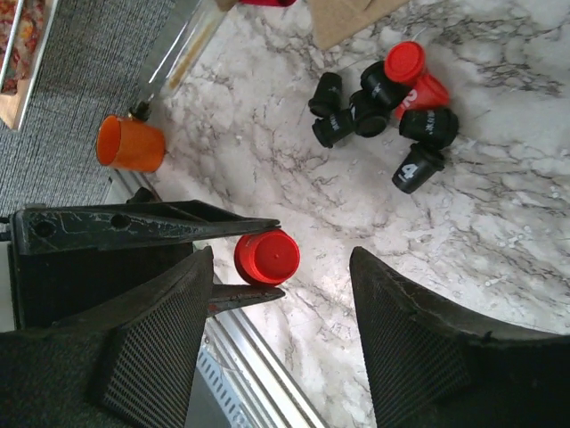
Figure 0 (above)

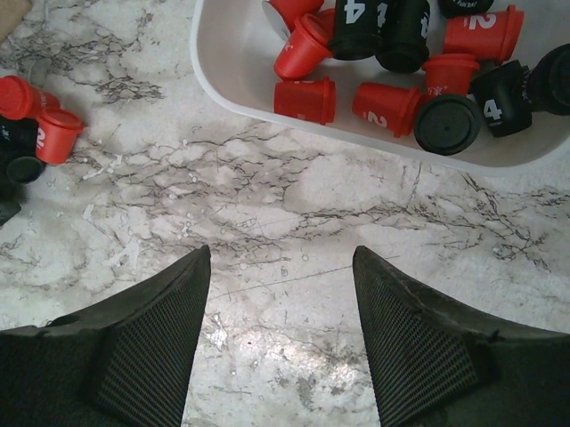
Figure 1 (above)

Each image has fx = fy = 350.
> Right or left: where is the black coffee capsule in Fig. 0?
right
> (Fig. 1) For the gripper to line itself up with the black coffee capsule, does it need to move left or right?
right
